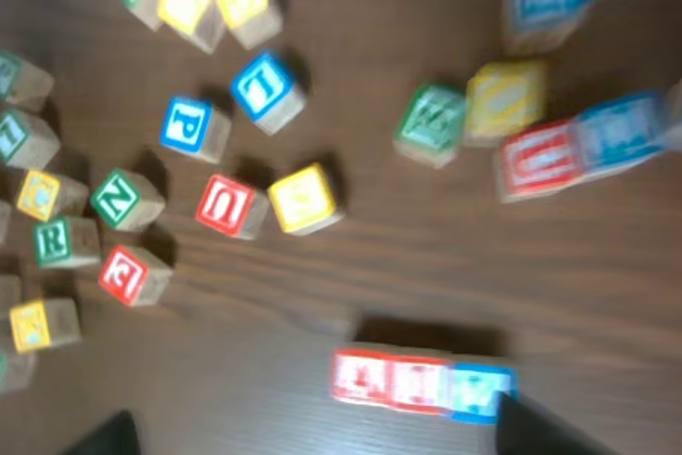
If a banner gradually covered the image from the bottom up, which of the blue-framed cube seen at x=479, y=384 or the block seen at x=235, y=205 would be hidden first? the blue-framed cube
If the blue-framed cube seen at x=479, y=384 were pulled directly toward the block seen at x=235, y=205, would it move to the left or right in the image? left
A gripper sweeps horizontally across the image from the right edge to the left edge. Which does it pass first, the block seen at x=235, y=205 or the blue-framed cube seen at x=479, y=384? the blue-framed cube
Once the picture is rotated 180 degrees, which would have the larger top-origin y pixel value, the blue-framed cube seen at x=479, y=384 or the block seen at x=235, y=205? the block
